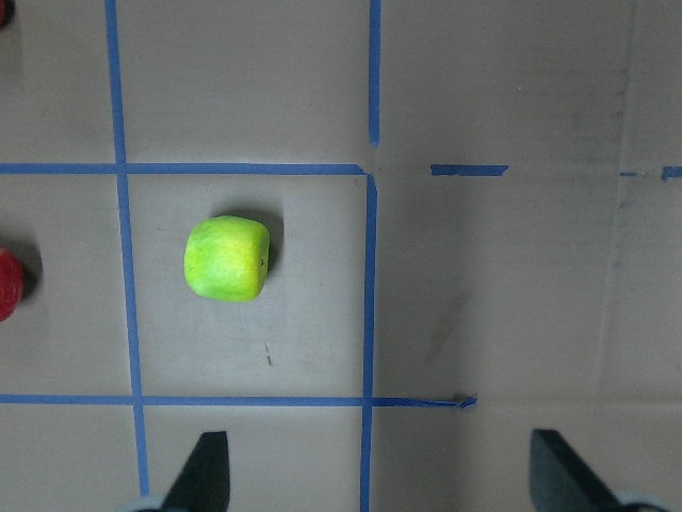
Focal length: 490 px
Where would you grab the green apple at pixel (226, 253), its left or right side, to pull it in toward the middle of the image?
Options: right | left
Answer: right
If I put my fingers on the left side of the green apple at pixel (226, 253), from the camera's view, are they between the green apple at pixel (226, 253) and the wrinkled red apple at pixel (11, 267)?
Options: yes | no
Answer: yes
